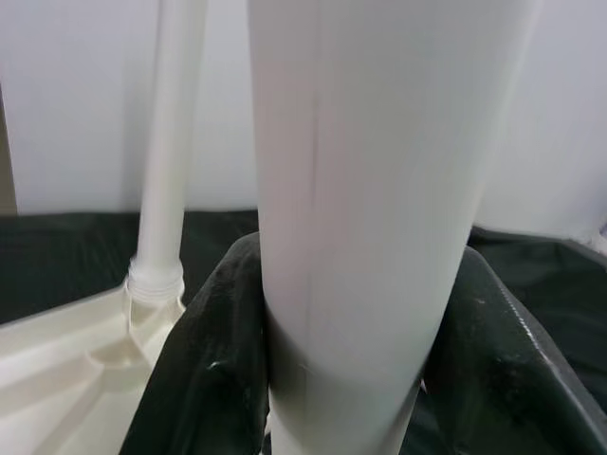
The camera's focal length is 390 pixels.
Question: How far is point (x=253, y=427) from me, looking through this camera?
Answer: 6.0 cm

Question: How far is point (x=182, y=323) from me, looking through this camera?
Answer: 6.3 cm

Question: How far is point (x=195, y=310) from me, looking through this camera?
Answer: 6.4 cm

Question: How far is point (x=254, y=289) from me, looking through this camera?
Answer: 6.7 cm

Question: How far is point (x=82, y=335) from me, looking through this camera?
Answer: 33.4 cm

